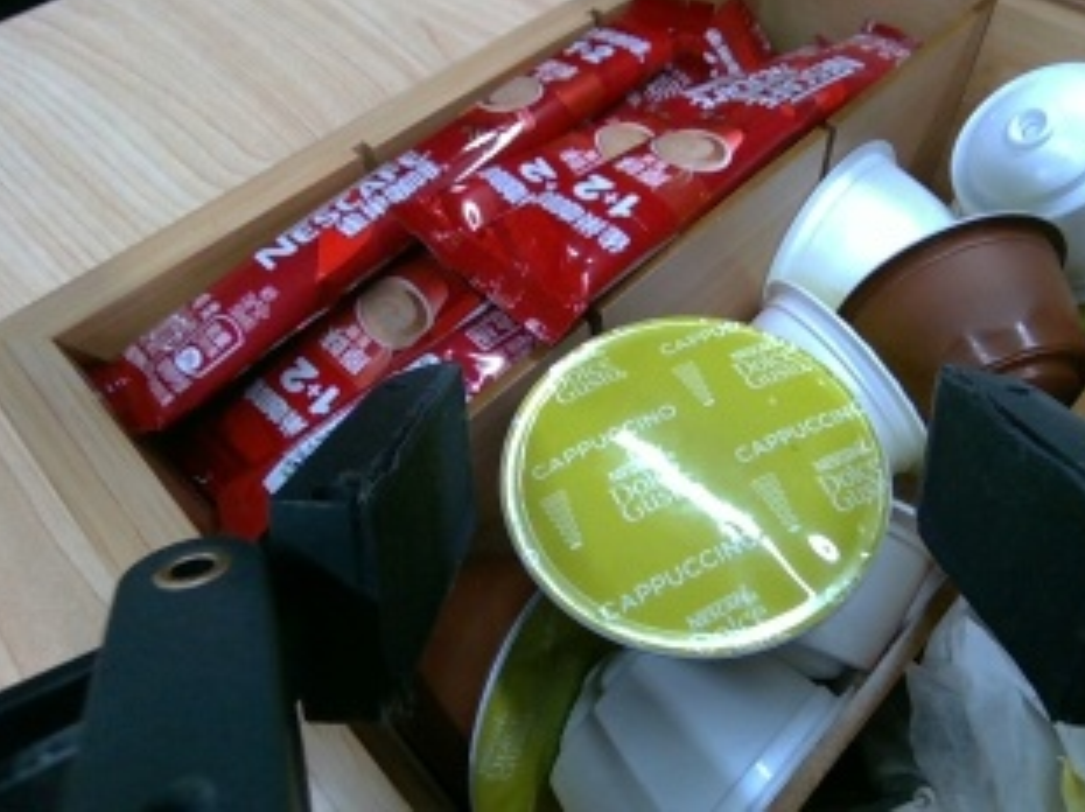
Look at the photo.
Relative to the wooden box near (x=995, y=29), the green-topped cappuccino capsule near (x=694, y=470) is on the left in the image.
In terms of distance from the viewer, the green-topped cappuccino capsule near (x=694, y=470) is, compared with the wooden box near (x=995, y=29), closer.
the on-screen vertical direction for getting the green-topped cappuccino capsule near (x=694, y=470) to the wooden box near (x=995, y=29) is up
